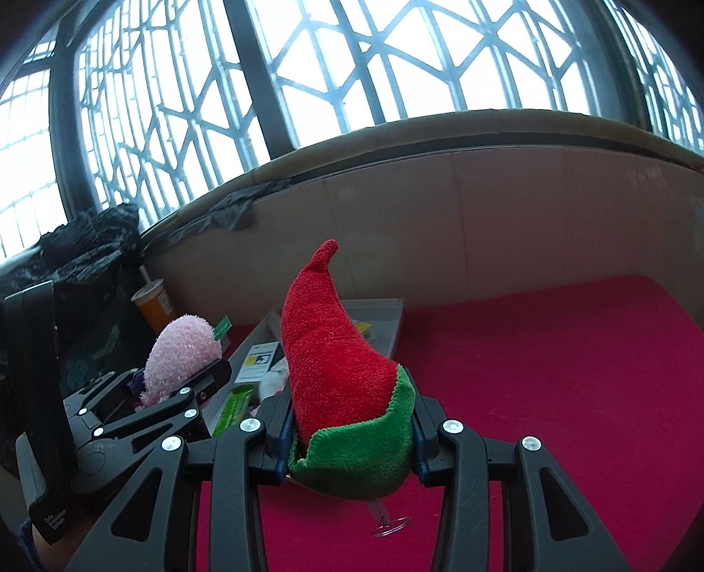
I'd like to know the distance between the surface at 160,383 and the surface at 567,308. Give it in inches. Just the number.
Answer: 20.3
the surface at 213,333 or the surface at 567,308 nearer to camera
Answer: surface at 213,333
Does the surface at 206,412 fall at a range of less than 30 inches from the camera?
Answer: Yes.
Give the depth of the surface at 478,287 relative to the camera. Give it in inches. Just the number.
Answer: 16.6
